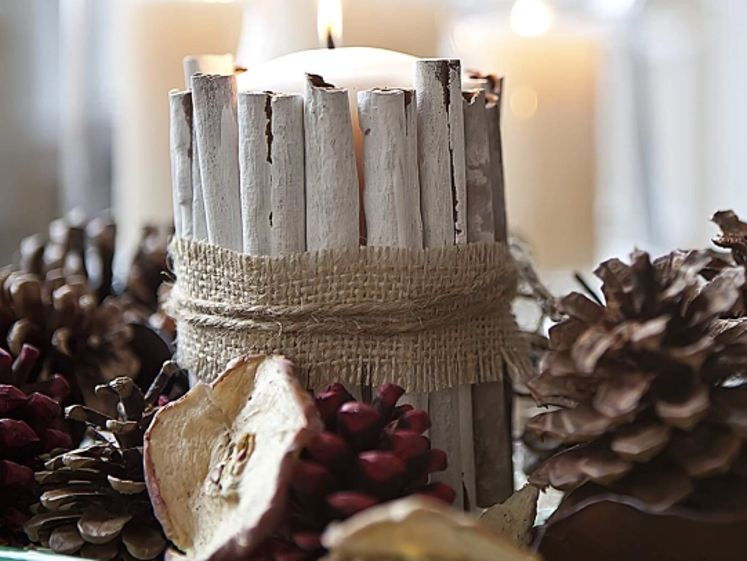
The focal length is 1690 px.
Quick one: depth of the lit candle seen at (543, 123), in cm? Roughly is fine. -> roughly 67 cm
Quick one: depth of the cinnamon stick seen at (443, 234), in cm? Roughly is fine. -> roughly 41 cm
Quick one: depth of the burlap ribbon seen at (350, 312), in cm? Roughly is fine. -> roughly 40 cm
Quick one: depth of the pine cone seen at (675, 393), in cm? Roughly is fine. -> roughly 37 cm
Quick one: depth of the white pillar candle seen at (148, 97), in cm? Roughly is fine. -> roughly 60 cm
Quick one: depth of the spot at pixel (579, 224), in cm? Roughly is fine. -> roughly 66 cm
